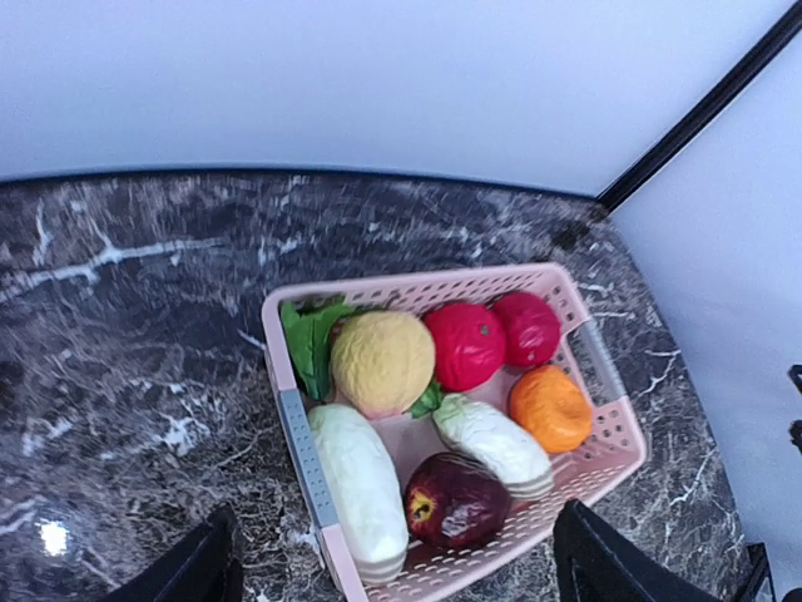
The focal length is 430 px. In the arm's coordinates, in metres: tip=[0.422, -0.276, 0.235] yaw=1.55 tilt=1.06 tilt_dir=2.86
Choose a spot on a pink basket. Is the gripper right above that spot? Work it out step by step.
Pink basket: at (589, 470)
Going straight down, the gripper lands at: (267, 540)
Gap right in the image ≈ 0.278 m
Gap up in the image ≈ 0.056 m
Image right, in the arm's axes = (cos(yaw), sin(yaw)) = (cos(1.55), sin(1.55)) = (0.021, 1.000)
Image up, in the arm's axes = (-sin(yaw), cos(yaw)) = (-1.000, 0.021)
Move = gap right * image right + gap up * image up = 0.278 * (0.021, 1.000) + 0.056 * (-1.000, 0.021) = (-0.050, 0.279) m
Goal = tip + move = (0.422, -0.276) + (-0.050, 0.279) = (0.372, 0.003) m
Distance to move = sqrt((-0.050)^2 + 0.279^2) = 0.283 m
Lined up (within 0.02 m)? 0.283 >= 0.02, so no
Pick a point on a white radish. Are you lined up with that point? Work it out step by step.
White radish: at (474, 429)
Going straight down, the gripper lands at: (267, 540)
Gap right in the image ≈ 0.141 m
Gap up in the image ≈ 0.087 m
Image right, in the arm's axes = (cos(yaw), sin(yaw)) = (cos(1.55), sin(1.55)) = (0.021, 1.000)
Image up, in the arm's axes = (-sin(yaw), cos(yaw)) = (-1.000, 0.021)
Move = gap right * image right + gap up * image up = 0.141 * (0.021, 1.000) + 0.087 * (-1.000, 0.021) = (-0.084, 0.143) m
Goal = tip + move = (0.422, -0.276) + (-0.084, 0.143) = (0.338, -0.133) m
Distance to move = sqrt((-0.084)^2 + 0.143^2) = 0.166 m
Lined up (within 0.02 m)? 0.166 >= 0.02, so no
